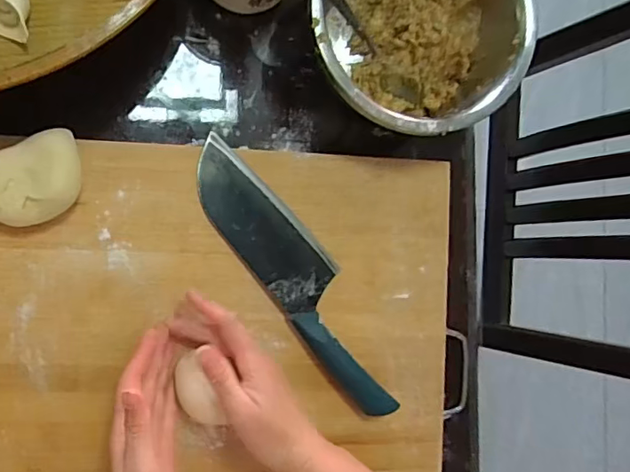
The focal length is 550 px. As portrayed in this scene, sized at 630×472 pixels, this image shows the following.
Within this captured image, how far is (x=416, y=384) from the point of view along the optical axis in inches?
21.31

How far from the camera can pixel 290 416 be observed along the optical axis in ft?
1.32

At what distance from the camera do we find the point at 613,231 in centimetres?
78.5

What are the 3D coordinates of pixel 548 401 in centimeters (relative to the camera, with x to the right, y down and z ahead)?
(64.1, 47.3, 170.1)

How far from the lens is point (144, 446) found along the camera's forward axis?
0.35 metres

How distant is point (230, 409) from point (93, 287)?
0.16 meters

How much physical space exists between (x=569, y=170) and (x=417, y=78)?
0.35m

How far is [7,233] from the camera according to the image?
412 mm

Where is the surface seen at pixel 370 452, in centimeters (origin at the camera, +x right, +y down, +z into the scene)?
(4.9, 20.7, 53.6)

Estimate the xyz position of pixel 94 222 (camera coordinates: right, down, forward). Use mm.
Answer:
(-188, -12, 439)

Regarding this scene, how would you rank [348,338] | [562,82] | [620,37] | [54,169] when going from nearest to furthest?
[54,169], [348,338], [620,37], [562,82]

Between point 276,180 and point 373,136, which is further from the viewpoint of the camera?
point 373,136

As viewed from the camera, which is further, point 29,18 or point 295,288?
point 295,288

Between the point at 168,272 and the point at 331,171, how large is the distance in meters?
0.18

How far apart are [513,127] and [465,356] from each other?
1.370ft

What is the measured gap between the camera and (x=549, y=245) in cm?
81.4

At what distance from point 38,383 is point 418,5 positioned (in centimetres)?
47.8

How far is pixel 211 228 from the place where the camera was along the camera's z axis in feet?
1.56

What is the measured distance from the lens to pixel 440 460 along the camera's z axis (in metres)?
0.55

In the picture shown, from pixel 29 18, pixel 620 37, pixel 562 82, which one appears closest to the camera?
pixel 29 18

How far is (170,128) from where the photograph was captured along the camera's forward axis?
0.49 meters

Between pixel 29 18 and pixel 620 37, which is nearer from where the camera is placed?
pixel 29 18

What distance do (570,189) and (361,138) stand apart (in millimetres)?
375
